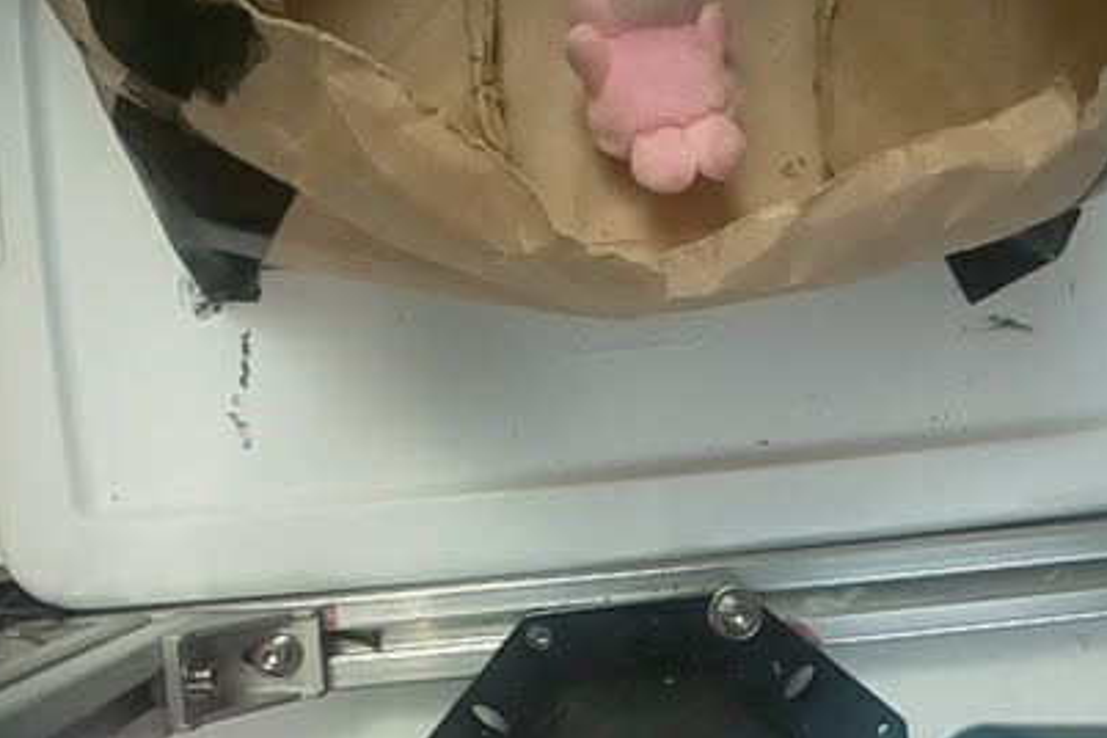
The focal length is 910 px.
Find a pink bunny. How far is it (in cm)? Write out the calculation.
Location: (642, 39)
Edges: (569, 42), (698, 3)
Apparent size = √((698 − 569)² + (42 − 3)²) = 135 px
True size ≈ 3.8 cm
Depth = focal length × true size ÷ apparent size = 910 × 3.8 ÷ 135 = 25.6 cm
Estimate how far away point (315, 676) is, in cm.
28.8
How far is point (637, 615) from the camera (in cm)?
27.6
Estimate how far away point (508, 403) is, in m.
0.286
